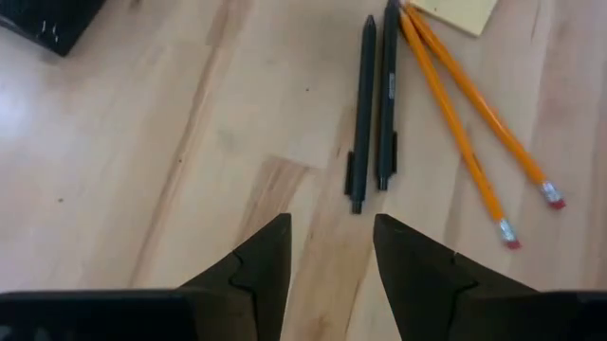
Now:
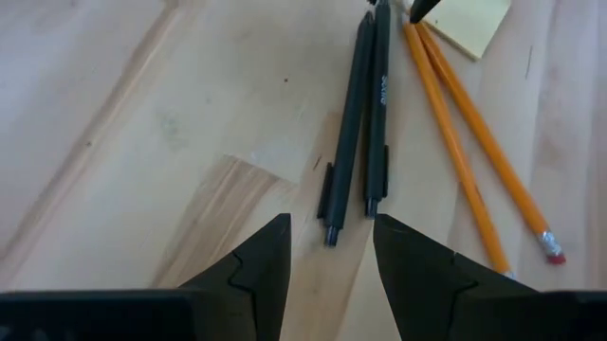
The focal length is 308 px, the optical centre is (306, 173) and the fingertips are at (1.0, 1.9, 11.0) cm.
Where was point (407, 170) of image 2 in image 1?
[414, 148]
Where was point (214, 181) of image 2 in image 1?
[264, 175]
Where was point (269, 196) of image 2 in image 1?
[304, 182]
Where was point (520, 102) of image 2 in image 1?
[522, 69]
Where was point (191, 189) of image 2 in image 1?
[249, 183]
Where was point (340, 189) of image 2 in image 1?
[359, 172]
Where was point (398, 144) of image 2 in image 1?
[405, 127]
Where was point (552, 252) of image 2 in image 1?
[553, 199]
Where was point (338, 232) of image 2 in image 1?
[361, 203]
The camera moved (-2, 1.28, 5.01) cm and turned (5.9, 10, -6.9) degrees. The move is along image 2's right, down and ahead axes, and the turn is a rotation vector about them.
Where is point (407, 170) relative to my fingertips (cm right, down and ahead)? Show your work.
In image 1: (414, 148)
Lens distortion: small
Corrected for the turn = (414, 148) rotated by (-5.9, -10, 6.9) degrees = (357, 190)
Shift in x = 357 − 407 = -50 px
Pixels from centre = 357 − 306 = 51 px
Depth = (focal length × move right − pixels from centre × move ahead) ÷ shift = (308 × (-2) − 51 × 5.01) ÷ (-50) = (-616 − 255.51) ÷ (-50) = -871.51 ÷ (-50) = 17.4 cm
Right of the camera = (x − centre x) × depth ÷ focal length = (407 − 306) × 17.4 ÷ 308 = 5.7 cm
Down from the camera = (y − centre y) × depth ÷ focal length = (170 − 173) × 17.4 ÷ 308 = -0.2 cm
Offset = (right, down, depth) − fingertips = (5.7, -0.2, 17.4) − (1.0, 1.9, 11.0) = (4.7, -2.1, 6.4) cm
Between the fingers? no
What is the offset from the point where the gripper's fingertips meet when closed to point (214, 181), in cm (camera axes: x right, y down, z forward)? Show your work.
In image 1: (264, 175)
Lens distortion: small
Corrected for the turn = (264, 175) rotated by (-5.9, -10, 6.9) degrees = (205, 199)
Shift in y = 199 − 181 = 18 px
Pixels from centre = 199 − 173 = 26 px
Depth = (focal length × move down − pixels from centre × move ahead) ÷ shift = (308 × 1.28 − 26 × 5.01) ÷ 18 = (394.24 − 130.26) ÷ 18 = 263.98 ÷ 18 = 14.7 cm
Right of the camera = (x − centre x) × depth ÷ focal length = (214 − 306) × 14.7 ÷ 308 = -4.4 cm
Down from the camera = (y − centre y) × depth ÷ focal length = (181 − 173) × 14.7 ÷ 308 = 0.4 cm
Offset = (right, down, depth) − fingertips = (-4.4, 0.4, 14.7) − (1.0, 1.9, 11.0) = (-5.4, -1.5, 3.7) cm
Between the fingers? no
